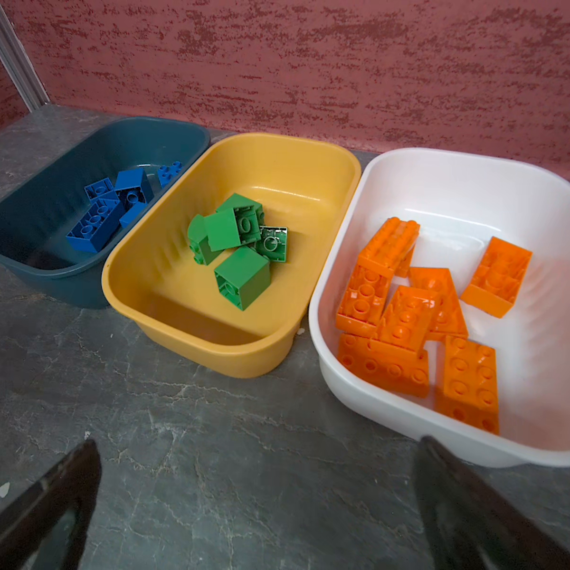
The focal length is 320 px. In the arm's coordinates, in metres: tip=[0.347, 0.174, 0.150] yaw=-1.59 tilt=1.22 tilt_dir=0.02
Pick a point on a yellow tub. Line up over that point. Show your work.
Yellow tub: at (145, 276)
Going straight down, the gripper lands at: (275, 529)
Gap right in the image ≈ -0.107 m
Gap up in the image ≈ 0.178 m
Image right, in the arm's axes = (cos(yaw), sin(yaw)) = (cos(-1.59), sin(-1.59)) = (-0.019, -1.000)
Image up, in the arm's axes = (-sin(yaw), cos(yaw)) = (1.000, -0.019)
Move = gap right × image right + gap up × image up = -0.107 × (-0.019, -1.000) + 0.178 × (1.000, -0.019) = (0.180, 0.104) m
Target = tip + move = (0.347, 0.174) + (0.180, 0.104) = (0.527, 0.278) m
Length of the move = √(0.180² + 0.104²) = 0.208 m
Already lined up (within 0.02 m)? 0.208 ≥ 0.02, so no
